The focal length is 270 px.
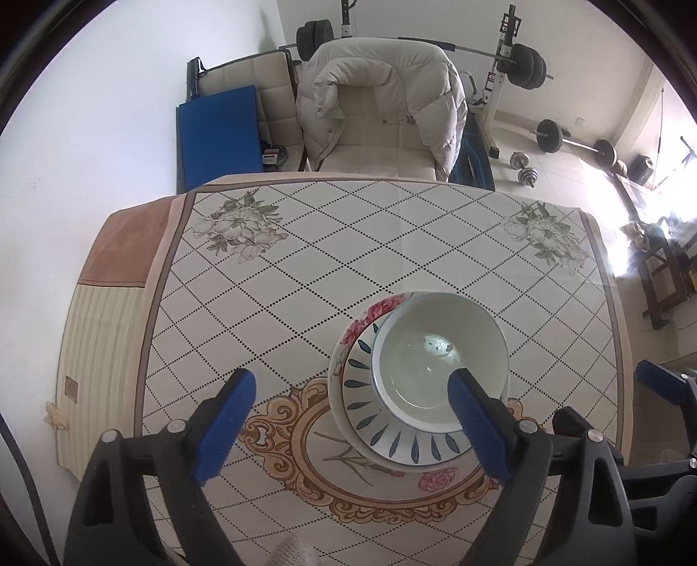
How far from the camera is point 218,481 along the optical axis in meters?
0.266

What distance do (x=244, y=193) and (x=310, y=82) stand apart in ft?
1.831

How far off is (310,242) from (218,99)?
0.786 m

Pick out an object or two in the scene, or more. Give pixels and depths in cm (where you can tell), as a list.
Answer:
- barbell rack (514, 65)
- cream jacket (432, 87): 61.5 cm
- white bowl (440, 362): 22.4 cm
- tiled floral cloth (349, 244): 38.3 cm
- flowered plate (375, 314): 29.5 cm

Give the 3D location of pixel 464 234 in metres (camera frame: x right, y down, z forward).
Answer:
(0.176, -0.094, 0.377)

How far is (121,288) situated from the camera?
1.291ft

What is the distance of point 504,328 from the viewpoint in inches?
12.61

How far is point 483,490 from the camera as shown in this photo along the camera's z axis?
24.3 cm

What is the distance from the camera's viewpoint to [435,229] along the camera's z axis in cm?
38.4

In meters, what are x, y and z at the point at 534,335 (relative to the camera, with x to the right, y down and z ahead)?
(0.262, 0.056, 0.312)

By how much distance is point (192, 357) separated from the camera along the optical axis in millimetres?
334

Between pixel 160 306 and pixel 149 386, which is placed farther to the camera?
pixel 160 306

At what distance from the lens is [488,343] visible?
202 millimetres

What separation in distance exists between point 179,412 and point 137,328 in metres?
0.178

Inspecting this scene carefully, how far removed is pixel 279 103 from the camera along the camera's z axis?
2.546 ft

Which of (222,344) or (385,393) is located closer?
(385,393)

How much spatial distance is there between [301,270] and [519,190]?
1.587m

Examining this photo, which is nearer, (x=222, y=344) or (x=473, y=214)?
(x=222, y=344)
